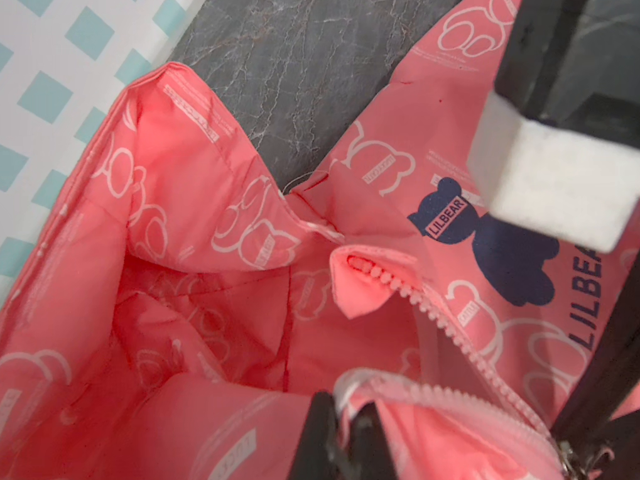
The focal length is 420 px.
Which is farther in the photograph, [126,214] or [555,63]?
[126,214]

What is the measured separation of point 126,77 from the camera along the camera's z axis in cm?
37.8

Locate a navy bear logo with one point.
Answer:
(513,257)

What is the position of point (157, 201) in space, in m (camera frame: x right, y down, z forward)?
(-0.089, -0.021, 0.235)

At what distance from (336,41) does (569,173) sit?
0.252 meters

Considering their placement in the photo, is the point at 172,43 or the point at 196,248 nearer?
the point at 196,248

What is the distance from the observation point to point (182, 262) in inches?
9.52

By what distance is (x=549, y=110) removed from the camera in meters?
0.075

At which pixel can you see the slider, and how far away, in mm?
(576, 463), 150 mm

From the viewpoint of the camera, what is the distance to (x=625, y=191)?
8.1 cm

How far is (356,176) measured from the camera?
242 mm

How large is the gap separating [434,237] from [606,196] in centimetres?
13.7

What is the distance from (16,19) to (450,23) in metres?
0.311

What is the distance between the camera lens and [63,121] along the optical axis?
1.160 feet

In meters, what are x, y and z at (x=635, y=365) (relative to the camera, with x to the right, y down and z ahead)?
(0.100, 0.036, 0.136)

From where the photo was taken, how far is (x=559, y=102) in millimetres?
74

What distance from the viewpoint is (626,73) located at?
0.231ft

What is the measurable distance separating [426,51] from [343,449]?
24.4 cm

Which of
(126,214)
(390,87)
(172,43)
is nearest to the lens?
(126,214)
